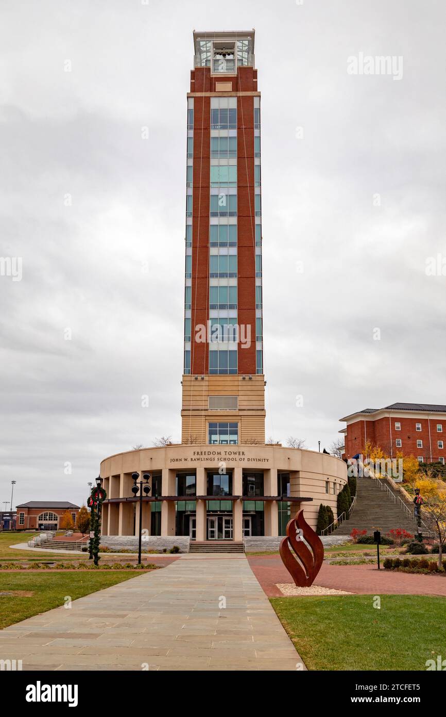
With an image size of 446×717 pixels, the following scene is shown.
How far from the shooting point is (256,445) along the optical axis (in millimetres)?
50781

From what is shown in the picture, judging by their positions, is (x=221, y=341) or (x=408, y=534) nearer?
(x=408, y=534)

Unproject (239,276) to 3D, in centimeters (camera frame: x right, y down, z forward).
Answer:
(196, -954, 6825)

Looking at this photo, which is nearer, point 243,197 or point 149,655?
point 149,655

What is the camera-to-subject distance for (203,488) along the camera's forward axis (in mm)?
49188

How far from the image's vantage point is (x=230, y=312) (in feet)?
222

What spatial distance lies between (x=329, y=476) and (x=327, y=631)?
4668 cm

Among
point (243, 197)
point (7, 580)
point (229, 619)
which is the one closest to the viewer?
point (229, 619)

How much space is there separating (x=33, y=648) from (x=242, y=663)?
3.53 meters

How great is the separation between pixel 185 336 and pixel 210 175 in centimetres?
2025

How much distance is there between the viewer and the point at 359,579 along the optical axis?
2308 centimetres

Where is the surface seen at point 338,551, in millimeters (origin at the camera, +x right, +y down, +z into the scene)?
(8388, 13954, 42344)

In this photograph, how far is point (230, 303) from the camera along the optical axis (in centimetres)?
6769

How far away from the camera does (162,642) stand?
10.4 meters

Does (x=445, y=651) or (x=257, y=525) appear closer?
(x=445, y=651)

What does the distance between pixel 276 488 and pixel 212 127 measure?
45.7 m

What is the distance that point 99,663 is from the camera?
28.6ft

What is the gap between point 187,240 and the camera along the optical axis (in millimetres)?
69812

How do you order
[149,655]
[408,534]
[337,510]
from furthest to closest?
[337,510]
[408,534]
[149,655]

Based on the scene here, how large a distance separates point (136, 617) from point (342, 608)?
4.96 m

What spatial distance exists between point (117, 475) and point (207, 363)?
53.2 feet

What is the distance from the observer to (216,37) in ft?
257

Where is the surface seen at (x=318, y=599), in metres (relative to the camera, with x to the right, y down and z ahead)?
(2.67, 6.74, 16.33)
